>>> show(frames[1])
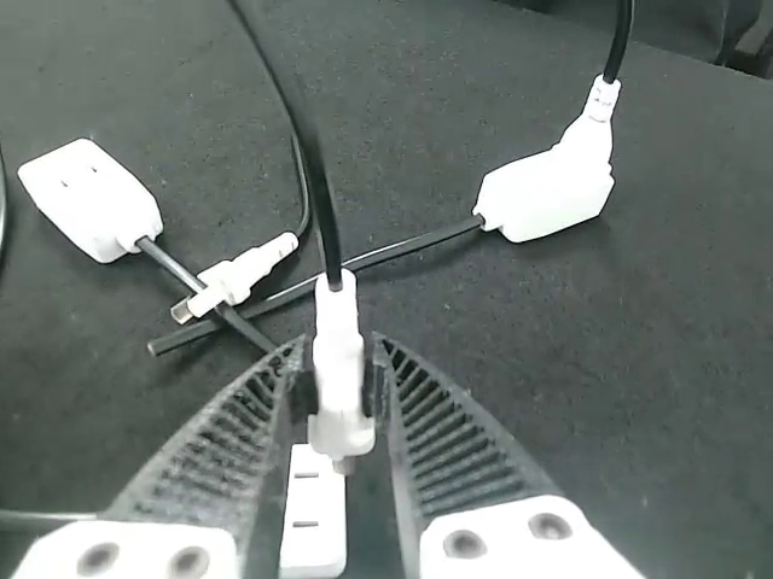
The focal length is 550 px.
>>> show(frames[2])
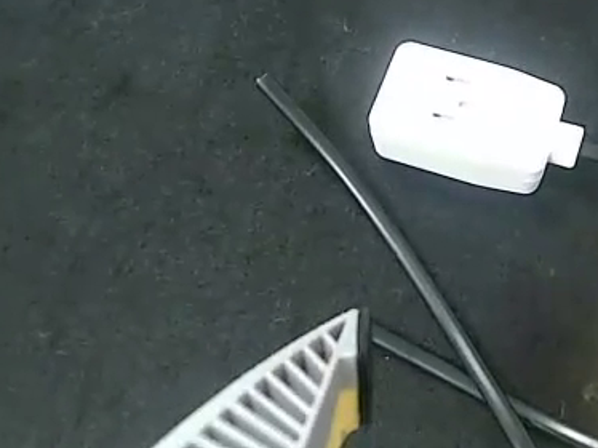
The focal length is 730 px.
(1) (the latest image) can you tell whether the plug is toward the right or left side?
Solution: Right
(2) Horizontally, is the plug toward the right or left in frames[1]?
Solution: Left
